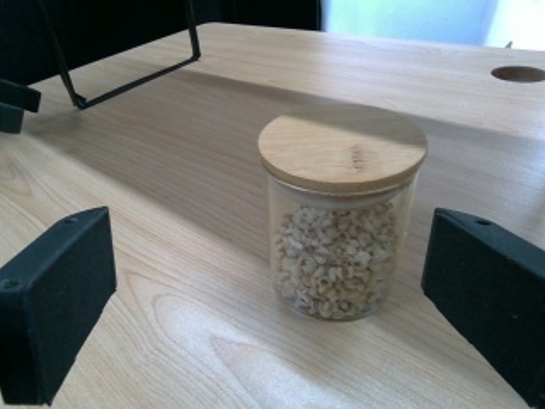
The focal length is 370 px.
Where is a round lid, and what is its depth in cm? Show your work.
Pixel: (336, 149)
Edges: (259, 148), (424, 148)
Span in pixels = 424 − 259 = 165 px
Real span ≈ 6.3 cm
Distance from the camera = focal length × real span / span in pixels = 370 × 6.3 / 165 = 14.1 cm
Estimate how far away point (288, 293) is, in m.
0.182
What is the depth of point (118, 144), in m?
0.356
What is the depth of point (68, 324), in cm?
7.4
